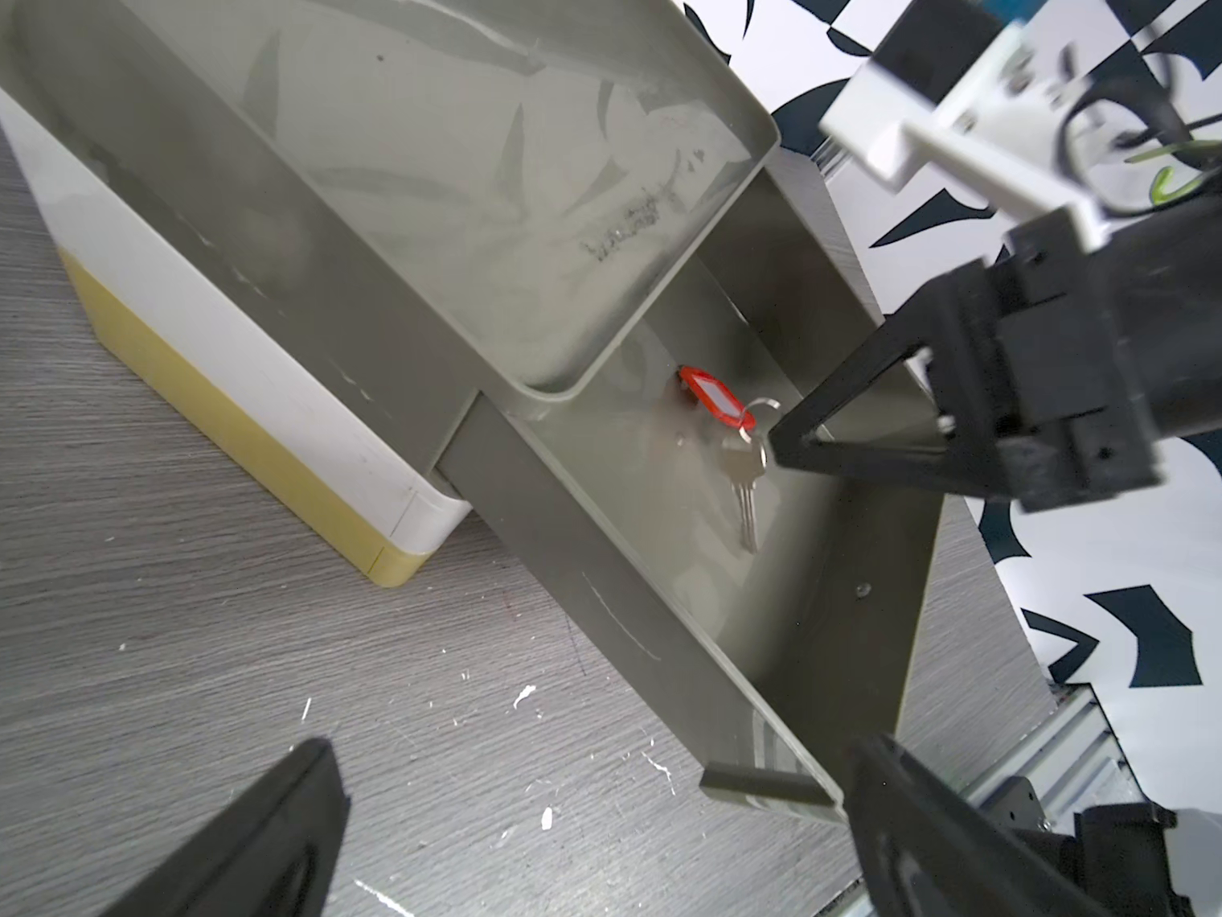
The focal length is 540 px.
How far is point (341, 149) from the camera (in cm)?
13.2
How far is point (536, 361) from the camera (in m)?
0.135
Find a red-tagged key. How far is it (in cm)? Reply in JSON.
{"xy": [719, 400], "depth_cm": 24.3}
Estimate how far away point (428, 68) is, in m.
0.154
